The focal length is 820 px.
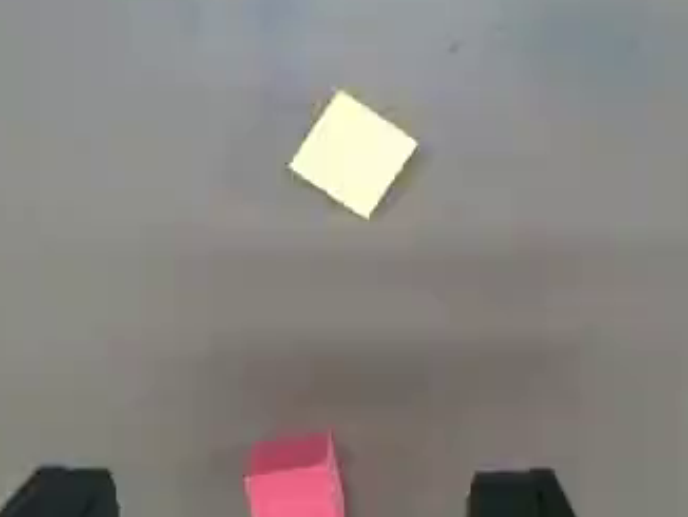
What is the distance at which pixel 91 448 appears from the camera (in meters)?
0.631

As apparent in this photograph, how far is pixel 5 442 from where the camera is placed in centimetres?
63.1

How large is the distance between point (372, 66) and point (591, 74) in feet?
0.507

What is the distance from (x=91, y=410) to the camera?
0.624 m

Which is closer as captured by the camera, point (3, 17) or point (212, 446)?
point (3, 17)

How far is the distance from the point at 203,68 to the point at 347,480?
0.326 meters

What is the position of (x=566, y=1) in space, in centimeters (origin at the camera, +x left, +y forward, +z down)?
(-15.4, 55.9, -17.9)

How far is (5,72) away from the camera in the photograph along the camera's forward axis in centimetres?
57.6

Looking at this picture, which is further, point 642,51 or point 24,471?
point 24,471

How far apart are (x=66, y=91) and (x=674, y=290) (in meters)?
0.462

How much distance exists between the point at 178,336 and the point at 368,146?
20.9 centimetres

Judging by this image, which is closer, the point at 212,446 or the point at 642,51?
the point at 642,51

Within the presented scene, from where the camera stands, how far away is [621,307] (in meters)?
0.600

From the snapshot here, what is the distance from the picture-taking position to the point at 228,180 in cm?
58.7

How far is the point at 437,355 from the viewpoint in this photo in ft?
2.001

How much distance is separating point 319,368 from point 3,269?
245 mm

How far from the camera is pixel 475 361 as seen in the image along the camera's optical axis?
61.0 centimetres

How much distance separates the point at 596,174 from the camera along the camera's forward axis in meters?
0.581

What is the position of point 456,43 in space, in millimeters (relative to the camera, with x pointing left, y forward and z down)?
(-79, 566, -151)

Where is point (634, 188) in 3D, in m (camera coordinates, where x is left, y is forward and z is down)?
(-0.208, 0.583, -0.050)

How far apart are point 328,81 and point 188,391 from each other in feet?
0.830
